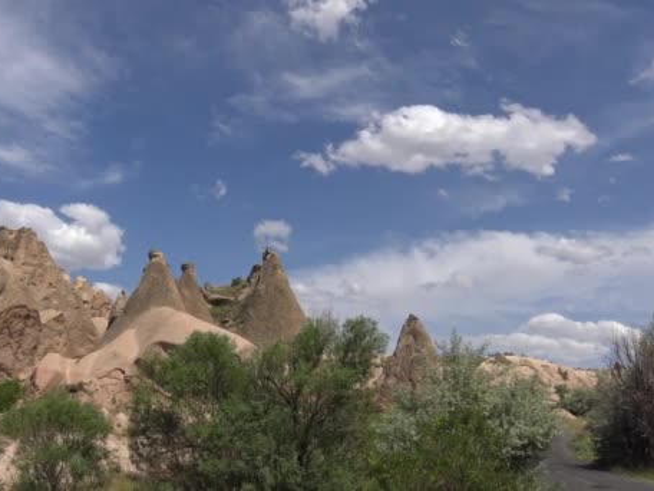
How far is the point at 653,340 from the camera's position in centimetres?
2756

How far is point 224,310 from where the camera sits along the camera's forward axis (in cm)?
3890

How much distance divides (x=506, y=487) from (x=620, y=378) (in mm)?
17313

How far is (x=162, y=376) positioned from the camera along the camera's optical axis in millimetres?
21205

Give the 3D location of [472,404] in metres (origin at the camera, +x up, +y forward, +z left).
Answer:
(-2.99, 16.05, -2.74)

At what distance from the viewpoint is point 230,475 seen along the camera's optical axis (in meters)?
18.6

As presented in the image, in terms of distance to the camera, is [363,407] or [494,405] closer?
[494,405]

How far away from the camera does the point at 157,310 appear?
3046 centimetres

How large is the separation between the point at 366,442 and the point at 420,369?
210 centimetres

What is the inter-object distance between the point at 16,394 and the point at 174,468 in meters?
11.4

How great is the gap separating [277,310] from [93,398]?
7.36 m

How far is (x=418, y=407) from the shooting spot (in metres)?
16.9

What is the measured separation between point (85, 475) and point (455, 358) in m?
10.5

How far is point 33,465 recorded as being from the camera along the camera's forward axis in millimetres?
21008

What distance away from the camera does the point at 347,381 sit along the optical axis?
18587 mm

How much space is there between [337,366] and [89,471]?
7.42 m

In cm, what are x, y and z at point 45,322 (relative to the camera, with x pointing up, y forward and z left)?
(-308, 3365, 1132)

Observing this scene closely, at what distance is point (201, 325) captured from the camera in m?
29.2

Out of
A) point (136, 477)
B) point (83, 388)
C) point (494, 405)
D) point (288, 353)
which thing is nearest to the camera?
point (494, 405)

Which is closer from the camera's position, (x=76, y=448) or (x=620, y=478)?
(x=76, y=448)

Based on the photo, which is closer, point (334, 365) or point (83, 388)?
point (334, 365)

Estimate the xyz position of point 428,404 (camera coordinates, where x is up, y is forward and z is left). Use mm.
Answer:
(-3105, 16651, -1977)

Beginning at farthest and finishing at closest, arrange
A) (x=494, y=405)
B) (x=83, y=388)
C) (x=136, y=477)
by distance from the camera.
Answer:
(x=83, y=388) > (x=136, y=477) > (x=494, y=405)
